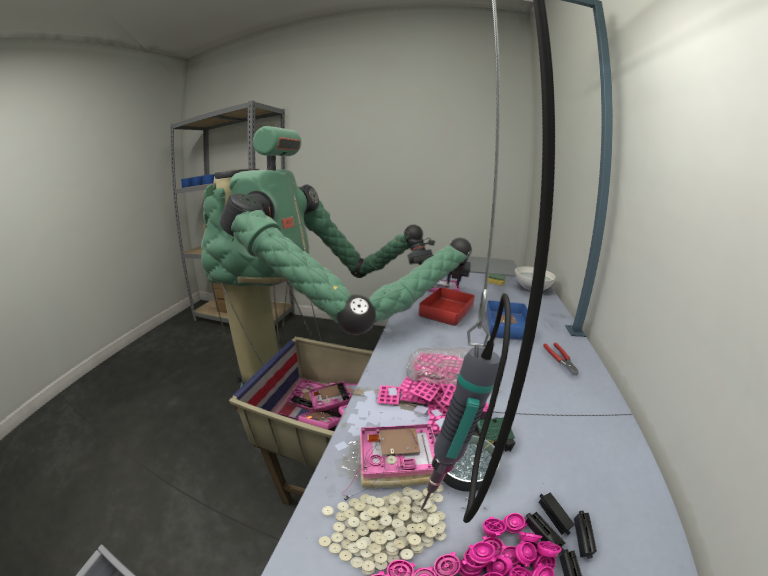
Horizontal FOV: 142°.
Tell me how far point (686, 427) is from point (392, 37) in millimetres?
2604

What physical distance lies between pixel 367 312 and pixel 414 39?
82.11 inches

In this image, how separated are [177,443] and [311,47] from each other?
2856mm

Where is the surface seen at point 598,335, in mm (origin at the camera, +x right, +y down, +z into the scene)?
(742, 164, 890)

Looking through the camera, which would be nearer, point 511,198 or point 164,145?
point 511,198

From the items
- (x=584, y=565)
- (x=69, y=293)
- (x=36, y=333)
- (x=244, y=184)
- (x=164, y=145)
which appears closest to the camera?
(x=584, y=565)

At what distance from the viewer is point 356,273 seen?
1756 millimetres

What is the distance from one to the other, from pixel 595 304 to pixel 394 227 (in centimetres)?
160.5

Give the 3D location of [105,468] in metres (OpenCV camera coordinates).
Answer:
(-1.456, 0.944, 0.955)

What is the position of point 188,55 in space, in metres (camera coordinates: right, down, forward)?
(-1.897, -2.256, 1.989)

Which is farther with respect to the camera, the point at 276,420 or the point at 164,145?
the point at 164,145

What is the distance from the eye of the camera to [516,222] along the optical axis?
6.807 feet

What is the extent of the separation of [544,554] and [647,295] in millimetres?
678

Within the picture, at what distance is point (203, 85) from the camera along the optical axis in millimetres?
2171

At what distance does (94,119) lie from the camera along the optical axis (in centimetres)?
139.6

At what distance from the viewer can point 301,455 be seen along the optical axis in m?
0.819

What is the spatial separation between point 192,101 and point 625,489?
372.1 cm

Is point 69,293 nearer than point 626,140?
No

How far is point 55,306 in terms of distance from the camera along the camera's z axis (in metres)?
1.347

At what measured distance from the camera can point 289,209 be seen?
1185 mm

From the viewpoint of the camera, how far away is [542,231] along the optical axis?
83 millimetres

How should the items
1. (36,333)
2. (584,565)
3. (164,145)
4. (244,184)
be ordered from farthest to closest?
(164,145) > (36,333) > (244,184) > (584,565)

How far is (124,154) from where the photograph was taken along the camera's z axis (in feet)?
5.887
